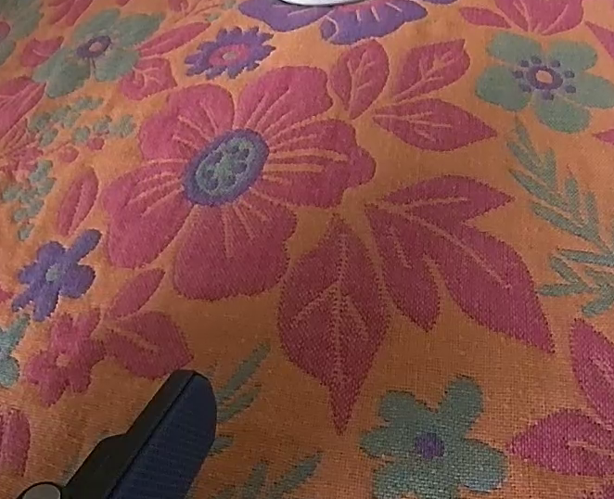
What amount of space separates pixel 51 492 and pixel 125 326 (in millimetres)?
95

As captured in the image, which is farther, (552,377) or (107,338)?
(107,338)

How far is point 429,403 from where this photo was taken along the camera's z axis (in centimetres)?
13.6

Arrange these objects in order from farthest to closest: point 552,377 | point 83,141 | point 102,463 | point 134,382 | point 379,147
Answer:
point 83,141, point 379,147, point 134,382, point 552,377, point 102,463

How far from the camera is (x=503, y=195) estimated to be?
0.17 m

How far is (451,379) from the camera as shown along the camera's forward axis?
0.457 feet

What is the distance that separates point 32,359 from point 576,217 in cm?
17.7

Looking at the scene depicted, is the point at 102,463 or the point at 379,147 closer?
the point at 102,463

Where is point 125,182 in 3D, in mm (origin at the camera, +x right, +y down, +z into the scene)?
(-69, -24, 207)

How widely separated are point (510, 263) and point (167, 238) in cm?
10.9

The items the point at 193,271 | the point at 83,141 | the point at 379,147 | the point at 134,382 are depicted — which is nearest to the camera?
the point at 134,382

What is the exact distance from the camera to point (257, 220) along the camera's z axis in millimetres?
184

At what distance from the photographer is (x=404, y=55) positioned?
0.755 feet

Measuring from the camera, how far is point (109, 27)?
28.9 cm

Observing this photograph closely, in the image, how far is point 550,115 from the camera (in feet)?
0.64

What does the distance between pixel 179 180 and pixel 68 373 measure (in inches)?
3.12

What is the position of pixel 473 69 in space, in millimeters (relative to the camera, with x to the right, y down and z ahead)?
(66, -74, 219)

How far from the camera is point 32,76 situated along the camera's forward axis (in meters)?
0.27

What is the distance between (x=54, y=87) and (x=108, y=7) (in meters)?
0.08

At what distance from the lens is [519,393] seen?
5.23 inches

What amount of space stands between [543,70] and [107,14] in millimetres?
241

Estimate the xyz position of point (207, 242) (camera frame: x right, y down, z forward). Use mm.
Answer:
(-32, -2, 182)
